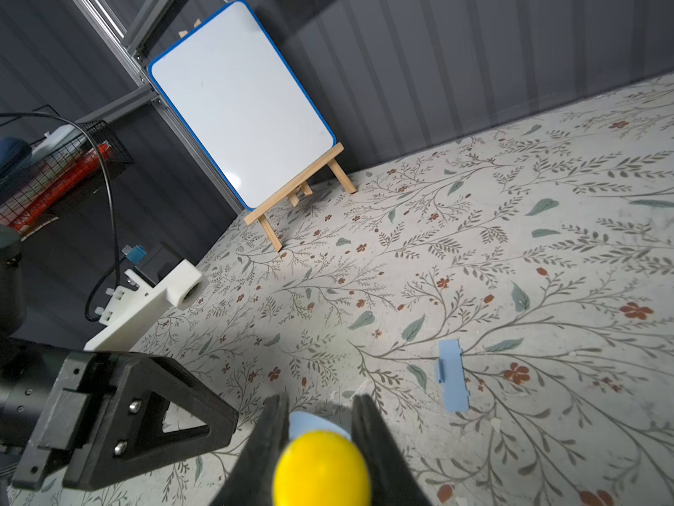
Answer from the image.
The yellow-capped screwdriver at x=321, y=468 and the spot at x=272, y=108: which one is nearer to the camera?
The yellow-capped screwdriver at x=321, y=468.
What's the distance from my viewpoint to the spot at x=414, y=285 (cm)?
34.1 centimeters.
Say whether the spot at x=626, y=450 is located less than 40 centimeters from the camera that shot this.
Yes.
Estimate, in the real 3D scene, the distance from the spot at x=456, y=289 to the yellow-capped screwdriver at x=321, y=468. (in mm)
284 millimeters.
